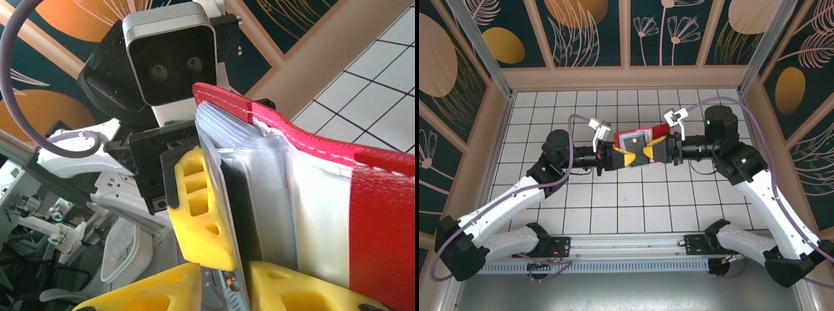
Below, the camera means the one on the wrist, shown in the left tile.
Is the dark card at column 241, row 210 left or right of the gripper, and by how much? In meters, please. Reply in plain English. 0.005m to the right or so.
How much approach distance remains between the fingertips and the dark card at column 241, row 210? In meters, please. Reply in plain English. 0.007m in the pointing direction.
